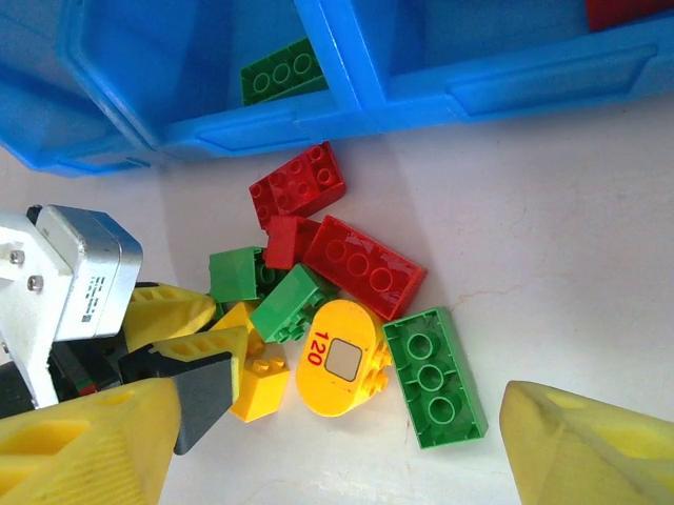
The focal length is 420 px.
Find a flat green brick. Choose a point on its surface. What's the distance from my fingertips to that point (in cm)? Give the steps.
Where the fingertips would meet: at (340, 400), depth ≈ 9.4 cm
Flat green brick: at (434, 377), depth ≈ 21.1 cm
Ahead = object depth − fingertip depth = 21.1 − 9.4 = 11.7 cm
Right of the fingertips ≈ 4.9 cm
Down from the fingertips ≈ 3.0 cm
Distance = √(ahead² + right² + down²) = √(11.7² + 4.9² + 3.0²) = 13.0 cm
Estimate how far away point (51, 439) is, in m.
0.072
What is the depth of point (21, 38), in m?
0.328
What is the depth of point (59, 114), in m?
0.351
